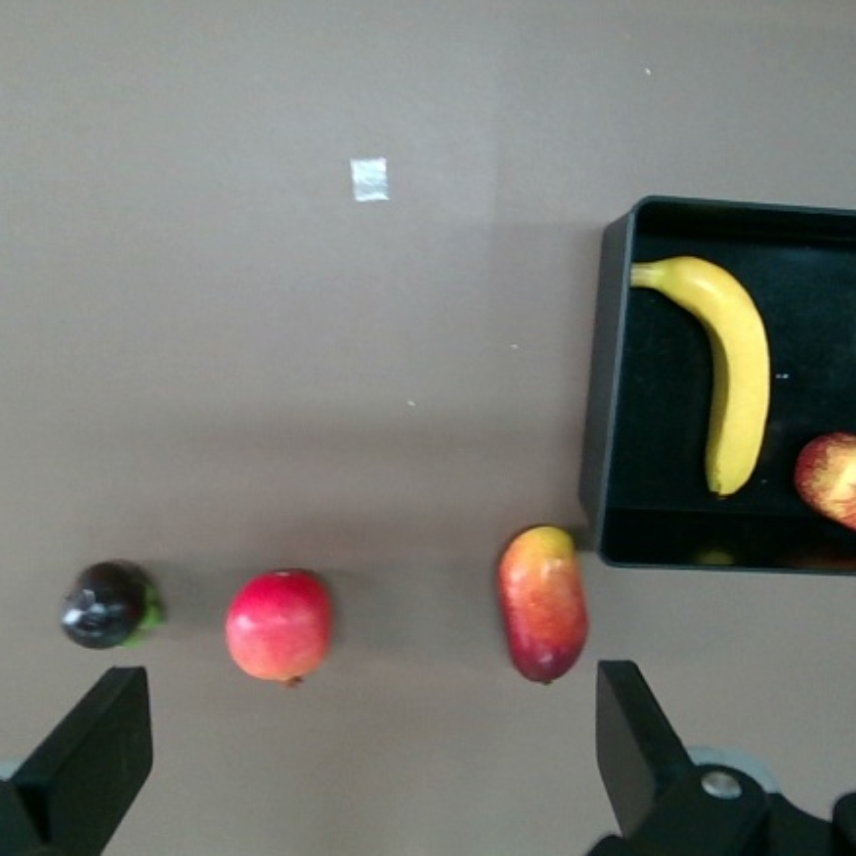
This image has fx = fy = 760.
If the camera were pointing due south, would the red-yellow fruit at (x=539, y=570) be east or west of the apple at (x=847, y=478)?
East

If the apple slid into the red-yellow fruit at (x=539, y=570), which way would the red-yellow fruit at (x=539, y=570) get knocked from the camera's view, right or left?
Left

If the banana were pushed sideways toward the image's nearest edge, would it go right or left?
Right

